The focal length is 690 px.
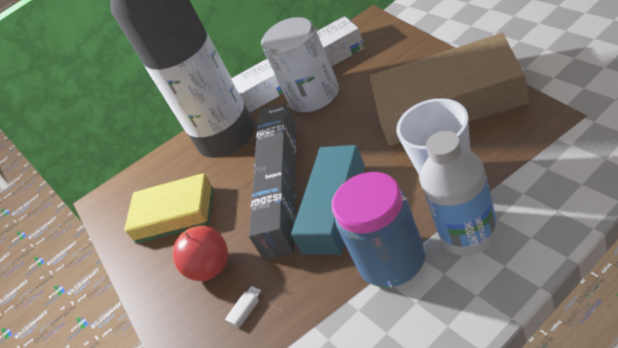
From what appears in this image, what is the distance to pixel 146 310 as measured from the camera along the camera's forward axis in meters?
0.787

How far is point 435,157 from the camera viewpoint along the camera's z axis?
61.9cm

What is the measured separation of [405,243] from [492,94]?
0.242m

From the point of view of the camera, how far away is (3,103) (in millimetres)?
1107

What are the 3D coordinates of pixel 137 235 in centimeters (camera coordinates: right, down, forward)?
(-21.1, 7.6, 85.9)

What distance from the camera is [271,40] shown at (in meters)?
0.885

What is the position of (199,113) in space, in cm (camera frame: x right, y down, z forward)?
(-14.0, -7.7, 88.1)

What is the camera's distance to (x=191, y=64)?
0.836 m

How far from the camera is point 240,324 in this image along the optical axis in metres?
0.722

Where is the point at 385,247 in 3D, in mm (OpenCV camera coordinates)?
(71, 69, 645)

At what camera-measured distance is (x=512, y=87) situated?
787 millimetres

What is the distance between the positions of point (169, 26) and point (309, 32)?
17.6cm

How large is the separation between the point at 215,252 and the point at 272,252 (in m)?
0.063

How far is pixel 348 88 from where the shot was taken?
944mm

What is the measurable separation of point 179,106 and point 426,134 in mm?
323

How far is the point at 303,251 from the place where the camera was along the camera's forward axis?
2.484 ft
